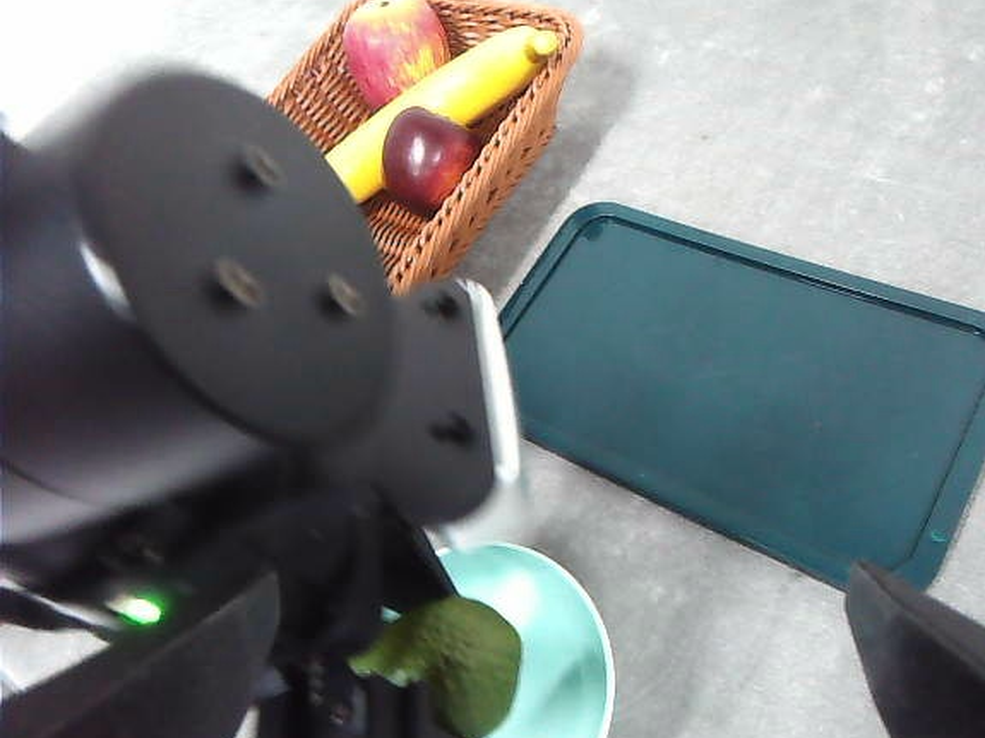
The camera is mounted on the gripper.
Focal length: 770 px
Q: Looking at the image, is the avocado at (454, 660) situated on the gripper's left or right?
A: left
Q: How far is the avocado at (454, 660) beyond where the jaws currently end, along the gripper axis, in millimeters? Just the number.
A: 89
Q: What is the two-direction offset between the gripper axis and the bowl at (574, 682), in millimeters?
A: 5 to the right, 166 down
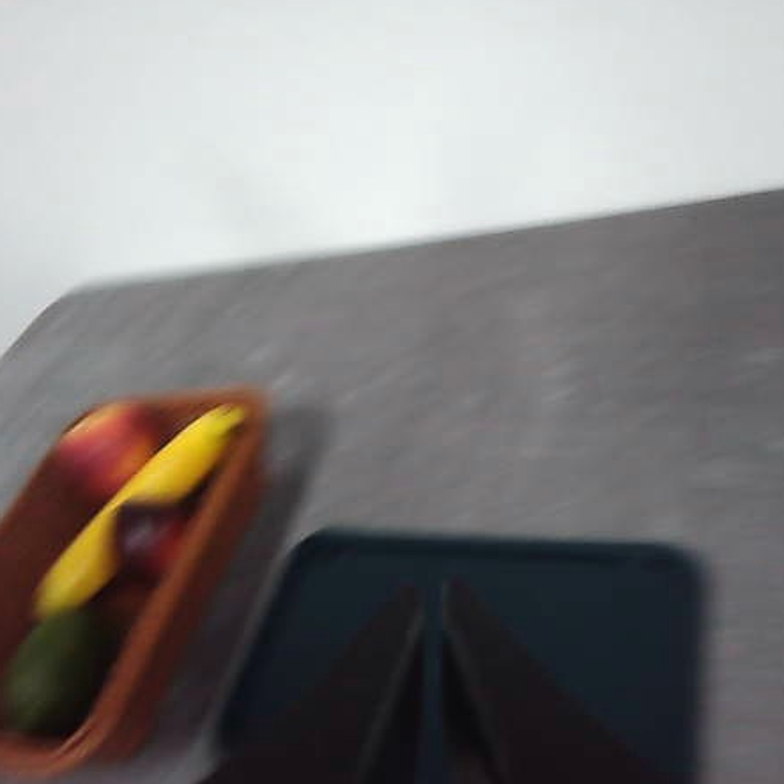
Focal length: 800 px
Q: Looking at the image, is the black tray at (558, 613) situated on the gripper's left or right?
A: right
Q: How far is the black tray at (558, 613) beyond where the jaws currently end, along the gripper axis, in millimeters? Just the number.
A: 275
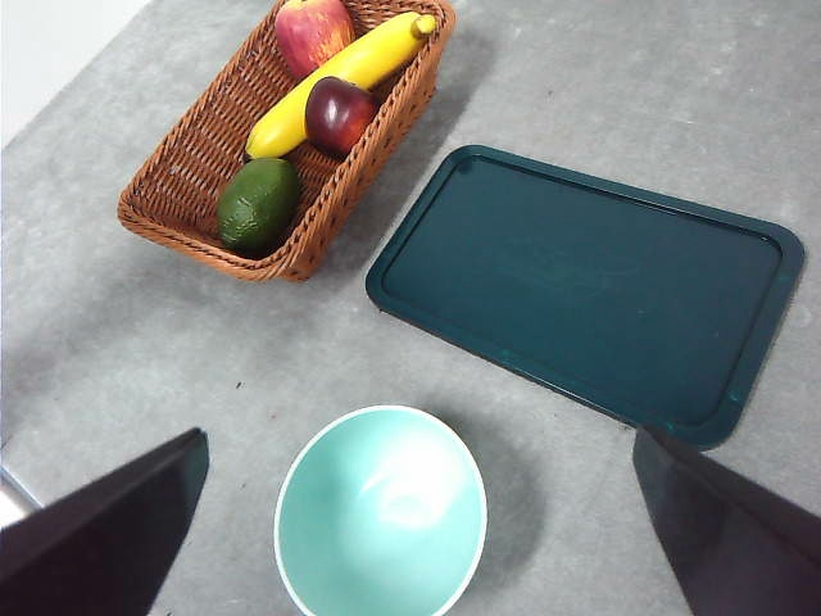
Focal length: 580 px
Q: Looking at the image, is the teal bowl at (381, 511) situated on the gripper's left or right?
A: left
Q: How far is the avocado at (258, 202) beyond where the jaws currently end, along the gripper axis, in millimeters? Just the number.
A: 341
